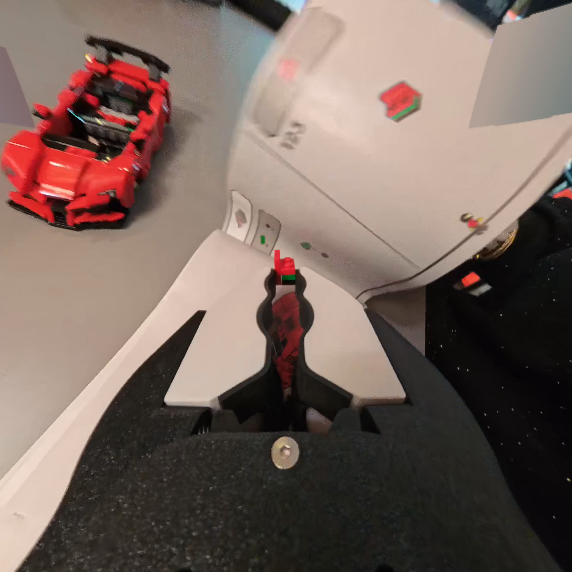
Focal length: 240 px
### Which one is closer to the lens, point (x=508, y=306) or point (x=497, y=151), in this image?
Point (x=497, y=151)

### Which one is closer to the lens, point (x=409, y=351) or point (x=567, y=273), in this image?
Point (x=409, y=351)

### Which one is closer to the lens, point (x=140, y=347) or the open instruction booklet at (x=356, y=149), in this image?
The open instruction booklet at (x=356, y=149)

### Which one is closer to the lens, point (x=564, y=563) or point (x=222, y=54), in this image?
Point (x=564, y=563)

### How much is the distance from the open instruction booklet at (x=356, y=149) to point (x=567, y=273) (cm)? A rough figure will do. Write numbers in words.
Twenty-five centimetres

